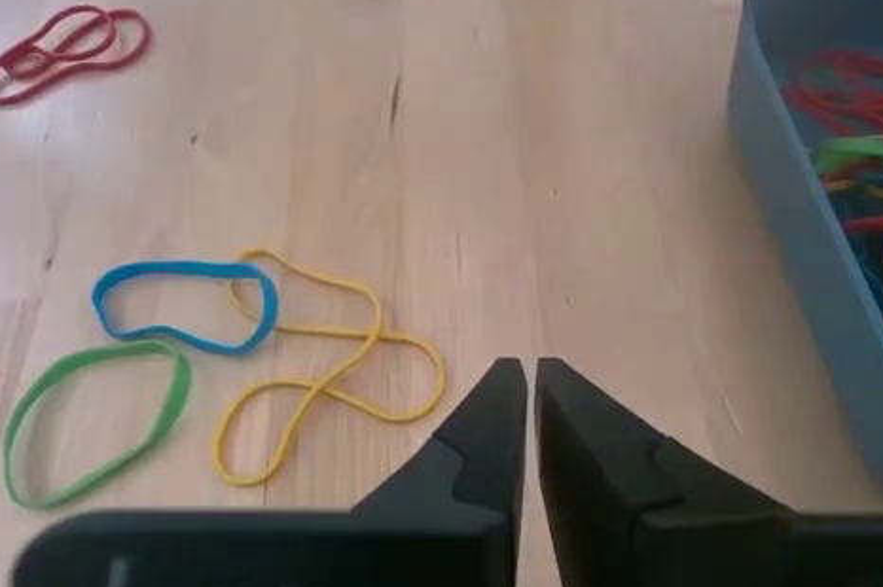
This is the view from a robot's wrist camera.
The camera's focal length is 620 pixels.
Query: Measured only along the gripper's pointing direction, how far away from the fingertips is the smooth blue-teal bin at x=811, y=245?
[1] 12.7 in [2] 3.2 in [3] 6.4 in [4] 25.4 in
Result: 2
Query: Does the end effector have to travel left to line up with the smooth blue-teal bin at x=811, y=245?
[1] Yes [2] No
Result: 2
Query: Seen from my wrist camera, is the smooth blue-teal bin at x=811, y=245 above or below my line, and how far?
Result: Up: 0.3 in.
